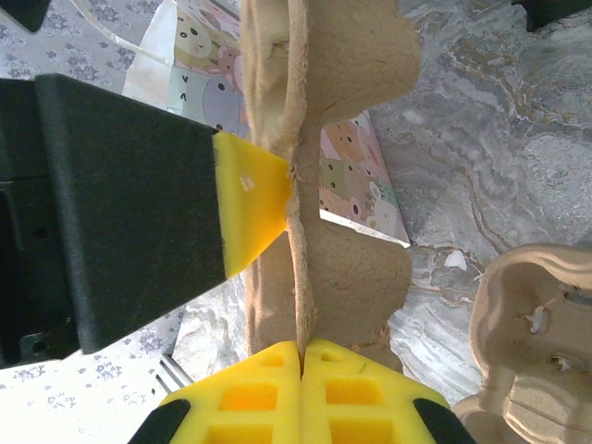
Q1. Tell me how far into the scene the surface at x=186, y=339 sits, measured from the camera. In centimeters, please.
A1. 69.3

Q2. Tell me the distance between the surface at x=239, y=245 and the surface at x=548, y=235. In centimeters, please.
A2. 29.2

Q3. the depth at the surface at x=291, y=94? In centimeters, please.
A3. 8.8

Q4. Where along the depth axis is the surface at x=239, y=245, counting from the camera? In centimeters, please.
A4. 8.8

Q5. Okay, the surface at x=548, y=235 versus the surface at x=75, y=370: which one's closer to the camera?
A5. surface at x=548, y=235

